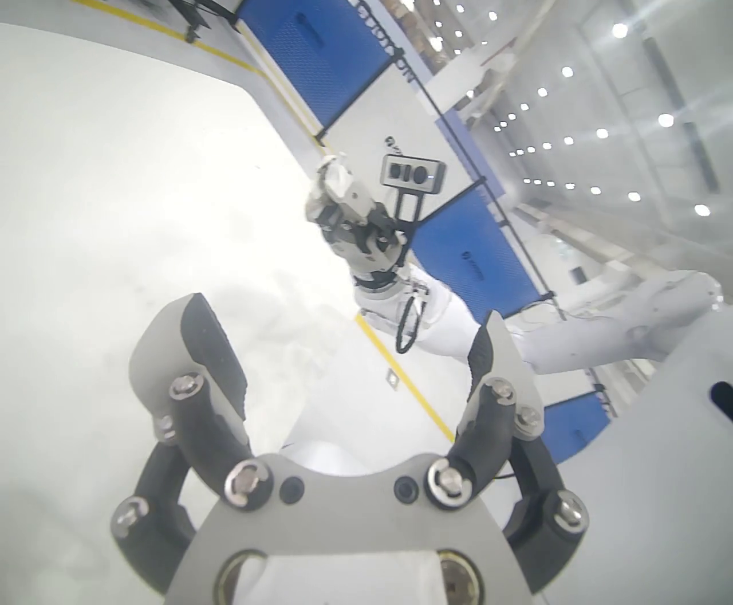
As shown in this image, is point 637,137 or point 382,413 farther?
point 637,137

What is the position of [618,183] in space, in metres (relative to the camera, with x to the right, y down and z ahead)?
(5.006, -2.269, 4.878)

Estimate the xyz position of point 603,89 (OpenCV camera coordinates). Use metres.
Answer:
(4.003, -3.429, 3.980)

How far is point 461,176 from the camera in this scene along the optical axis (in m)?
2.810

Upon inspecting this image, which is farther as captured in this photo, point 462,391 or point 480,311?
point 480,311

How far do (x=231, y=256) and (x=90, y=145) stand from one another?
19.8 centimetres

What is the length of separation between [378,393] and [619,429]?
1.405 metres

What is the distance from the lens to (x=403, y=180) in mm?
307

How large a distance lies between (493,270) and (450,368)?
124.1cm

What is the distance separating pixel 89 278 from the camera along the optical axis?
235 mm

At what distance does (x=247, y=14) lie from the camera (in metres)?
2.608

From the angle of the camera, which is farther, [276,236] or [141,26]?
[141,26]

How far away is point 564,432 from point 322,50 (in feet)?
18.374

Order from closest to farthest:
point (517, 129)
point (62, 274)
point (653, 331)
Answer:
1. point (62, 274)
2. point (653, 331)
3. point (517, 129)

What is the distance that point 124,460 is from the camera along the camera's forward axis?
0.657ft

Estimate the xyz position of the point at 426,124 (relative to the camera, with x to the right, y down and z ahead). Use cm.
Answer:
(69.9, -176.5, 267.3)

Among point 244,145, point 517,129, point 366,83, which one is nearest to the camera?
point 244,145

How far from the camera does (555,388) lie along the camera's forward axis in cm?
351.1

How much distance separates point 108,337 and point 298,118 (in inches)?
141.13

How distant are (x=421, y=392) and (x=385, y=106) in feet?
8.993

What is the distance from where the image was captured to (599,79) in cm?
392.1

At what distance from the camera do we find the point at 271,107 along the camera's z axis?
2.609 meters

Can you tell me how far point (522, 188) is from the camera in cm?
671.8
